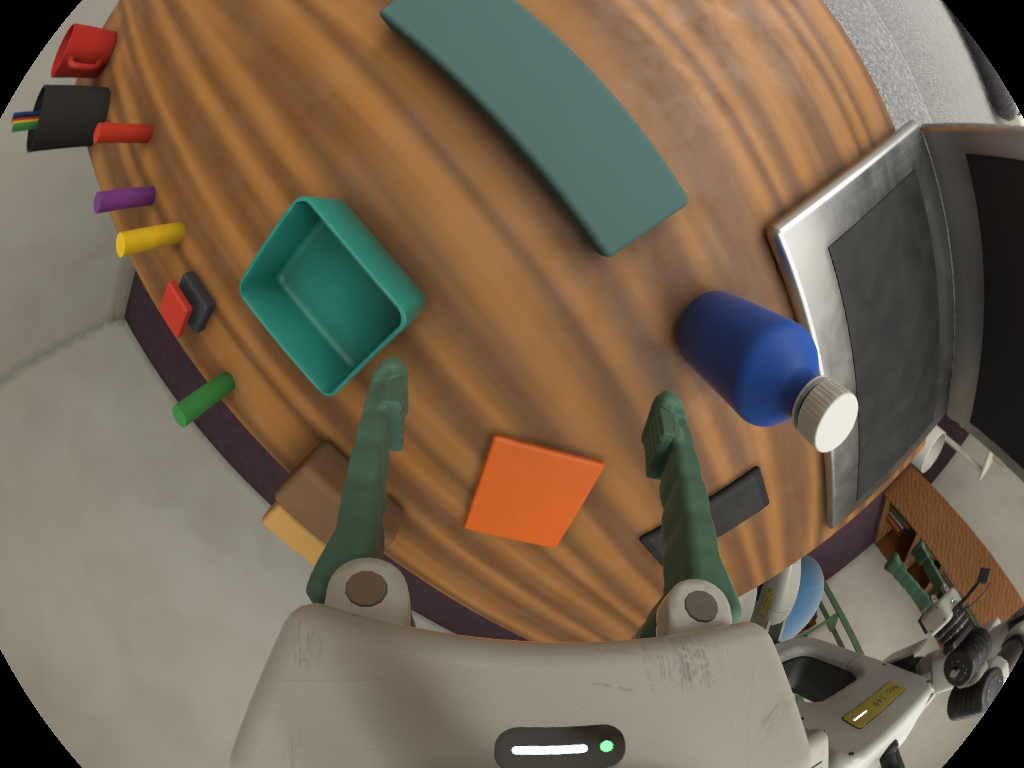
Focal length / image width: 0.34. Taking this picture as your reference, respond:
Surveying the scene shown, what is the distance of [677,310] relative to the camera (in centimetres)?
23.2

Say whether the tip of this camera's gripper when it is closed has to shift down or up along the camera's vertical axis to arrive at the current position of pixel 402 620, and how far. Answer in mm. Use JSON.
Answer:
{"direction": "down", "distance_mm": 38}

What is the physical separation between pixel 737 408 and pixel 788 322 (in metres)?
0.057

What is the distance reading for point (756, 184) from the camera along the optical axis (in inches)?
7.29

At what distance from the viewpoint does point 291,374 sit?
267 millimetres

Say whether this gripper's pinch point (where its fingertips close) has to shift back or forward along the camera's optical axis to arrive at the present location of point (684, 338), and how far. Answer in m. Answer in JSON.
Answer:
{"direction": "forward", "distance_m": 0.046}

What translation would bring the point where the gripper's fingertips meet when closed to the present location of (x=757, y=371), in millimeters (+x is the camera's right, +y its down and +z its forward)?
(116, -15, -29)

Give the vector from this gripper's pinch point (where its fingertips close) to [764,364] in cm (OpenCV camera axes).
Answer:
(11.9, -1.9, -3.2)

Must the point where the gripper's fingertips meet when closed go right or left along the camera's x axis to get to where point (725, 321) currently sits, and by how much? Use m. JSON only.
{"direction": "right", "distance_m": 0.118}

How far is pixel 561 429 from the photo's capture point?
0.278m

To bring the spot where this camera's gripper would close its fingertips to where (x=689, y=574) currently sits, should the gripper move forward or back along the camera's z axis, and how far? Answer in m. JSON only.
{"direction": "back", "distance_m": 0.100}

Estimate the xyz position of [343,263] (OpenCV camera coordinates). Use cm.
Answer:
(-12.3, -8.8, 22.3)

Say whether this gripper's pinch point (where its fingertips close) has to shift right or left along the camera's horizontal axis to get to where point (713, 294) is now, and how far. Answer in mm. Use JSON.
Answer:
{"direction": "right", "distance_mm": 133}

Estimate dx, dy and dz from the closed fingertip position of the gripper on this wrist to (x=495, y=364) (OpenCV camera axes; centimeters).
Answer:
(-2.2, -2.3, 8.0)

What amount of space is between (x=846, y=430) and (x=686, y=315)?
0.138 metres

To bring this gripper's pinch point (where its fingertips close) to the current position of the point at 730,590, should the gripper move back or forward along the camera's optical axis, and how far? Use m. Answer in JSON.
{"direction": "back", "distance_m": 0.109}

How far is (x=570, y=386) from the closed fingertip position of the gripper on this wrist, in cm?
9.3

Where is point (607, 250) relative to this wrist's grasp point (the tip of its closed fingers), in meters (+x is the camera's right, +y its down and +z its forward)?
(0.048, -0.089, 0.016)

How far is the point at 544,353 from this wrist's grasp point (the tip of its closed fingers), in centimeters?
8.2
